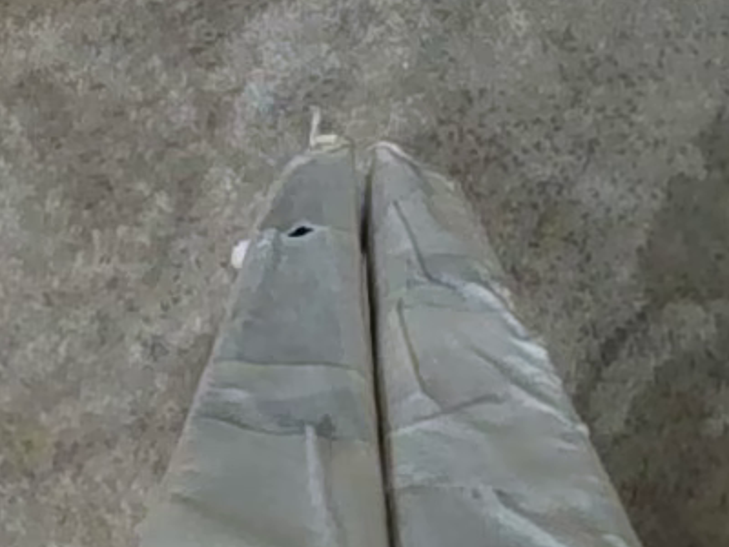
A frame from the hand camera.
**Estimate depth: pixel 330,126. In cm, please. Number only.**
56.8

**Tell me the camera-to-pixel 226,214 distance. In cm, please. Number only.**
56.3

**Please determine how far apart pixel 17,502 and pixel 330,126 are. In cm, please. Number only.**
23.3

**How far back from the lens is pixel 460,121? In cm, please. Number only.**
57.8

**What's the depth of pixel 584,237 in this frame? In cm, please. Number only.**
58.6

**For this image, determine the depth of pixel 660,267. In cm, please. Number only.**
59.1

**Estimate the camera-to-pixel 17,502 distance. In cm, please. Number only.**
55.0

